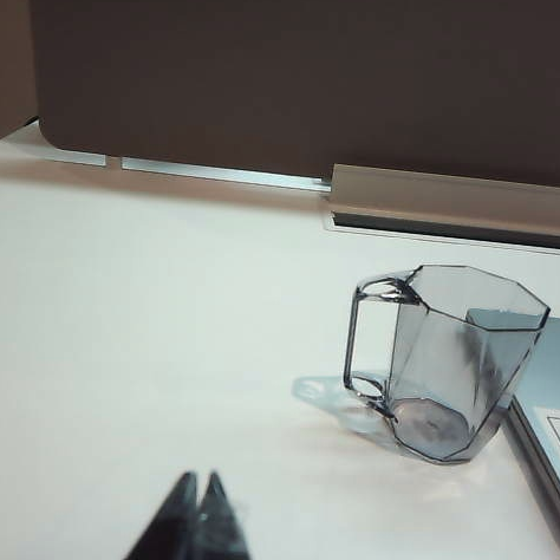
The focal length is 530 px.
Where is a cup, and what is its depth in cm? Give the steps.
Location: (436, 397)
Opposite edges: (394, 435), (467, 267)
Size in the image = √((467 − 394)² + (435 − 267)²) = 183 px
Physical size ≈ 11.6 cm
Depth = focal length × physical size ÷ size in the image = 530 × 11.6 ÷ 183 = 33.6 cm
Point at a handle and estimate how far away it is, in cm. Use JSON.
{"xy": [399, 293], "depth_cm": 31.6}
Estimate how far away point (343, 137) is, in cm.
75.0
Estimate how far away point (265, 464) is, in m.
0.32
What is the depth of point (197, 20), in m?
0.68
